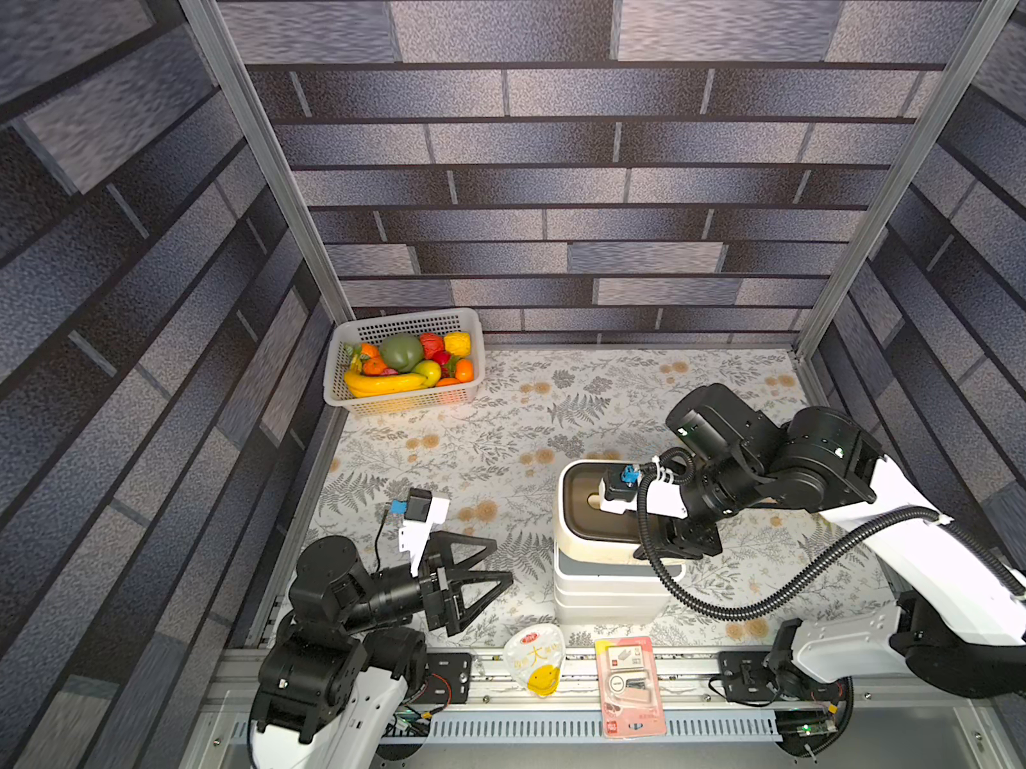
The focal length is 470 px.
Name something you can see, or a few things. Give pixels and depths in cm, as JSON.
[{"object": "white plastic basket", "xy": [401, 361], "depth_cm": 108.9}, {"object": "yellow toy banana", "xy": [357, 384], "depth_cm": 106.8}, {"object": "pink stapler blister pack", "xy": [628, 670], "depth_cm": 75.1}, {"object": "white yellow snack pouch", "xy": [534, 654], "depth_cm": 69.8}, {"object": "green toy apple", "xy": [431, 369], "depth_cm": 106.8}, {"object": "red toy fruit", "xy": [432, 343], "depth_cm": 115.2}]
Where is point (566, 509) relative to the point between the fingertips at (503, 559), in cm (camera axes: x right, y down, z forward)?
8.0, -6.6, -1.4
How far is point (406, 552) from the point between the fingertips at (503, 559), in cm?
11.8
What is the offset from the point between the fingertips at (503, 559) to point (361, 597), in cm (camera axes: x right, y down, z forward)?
-14.2, 0.9, -8.7
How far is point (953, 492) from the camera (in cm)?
79.4
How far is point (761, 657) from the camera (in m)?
0.768
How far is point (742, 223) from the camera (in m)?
1.016
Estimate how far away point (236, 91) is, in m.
0.774
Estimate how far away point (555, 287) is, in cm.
114.2
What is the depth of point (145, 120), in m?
0.620
